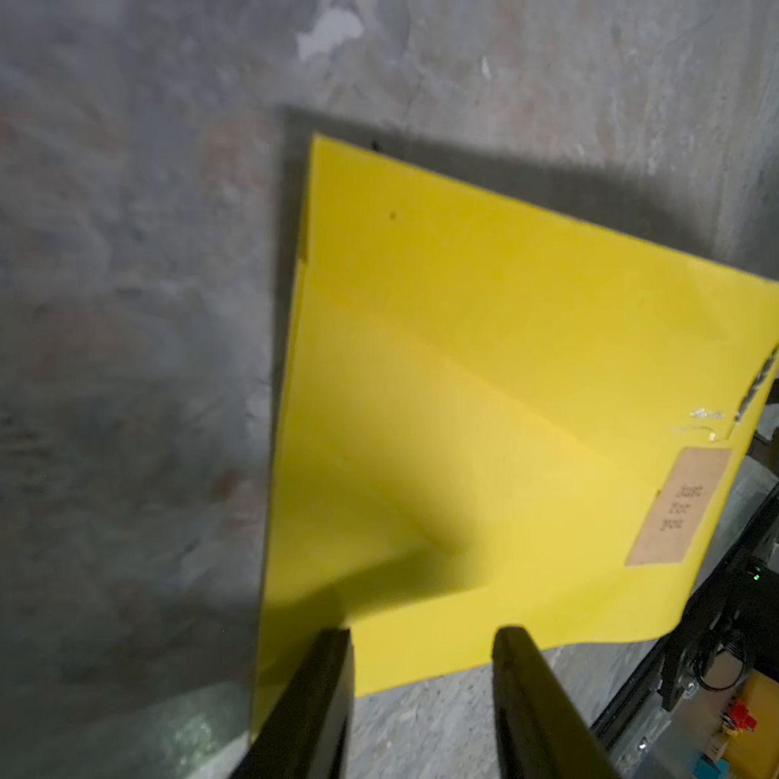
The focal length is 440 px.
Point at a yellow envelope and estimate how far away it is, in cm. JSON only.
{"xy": [530, 369], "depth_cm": 9.6}
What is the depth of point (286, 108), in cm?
6.4
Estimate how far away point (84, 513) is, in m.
0.063
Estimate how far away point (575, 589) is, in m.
0.137
